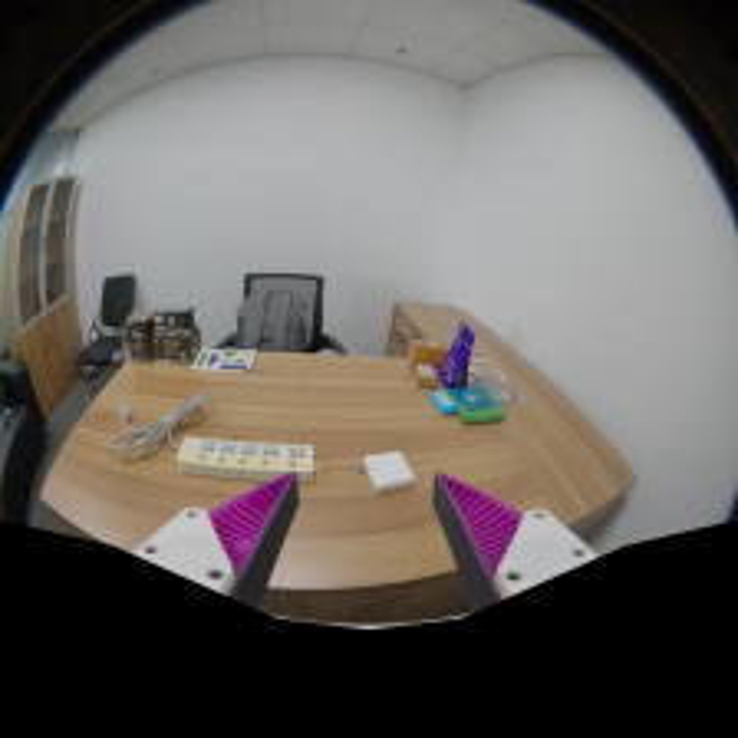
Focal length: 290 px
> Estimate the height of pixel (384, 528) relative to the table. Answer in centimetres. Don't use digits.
Zero centimetres.
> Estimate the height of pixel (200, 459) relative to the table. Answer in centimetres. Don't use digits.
Four centimetres.
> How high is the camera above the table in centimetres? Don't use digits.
Forty-three centimetres.
